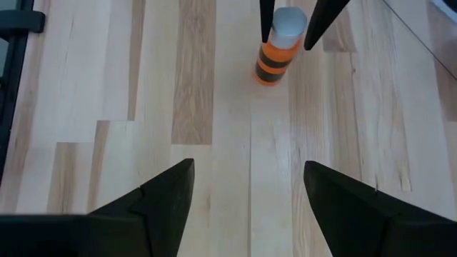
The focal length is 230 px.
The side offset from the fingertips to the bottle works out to 31 mm right.
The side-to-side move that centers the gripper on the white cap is 35 mm right.
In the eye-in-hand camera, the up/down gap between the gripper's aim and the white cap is 74 mm up.
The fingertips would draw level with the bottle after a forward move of 108 mm.
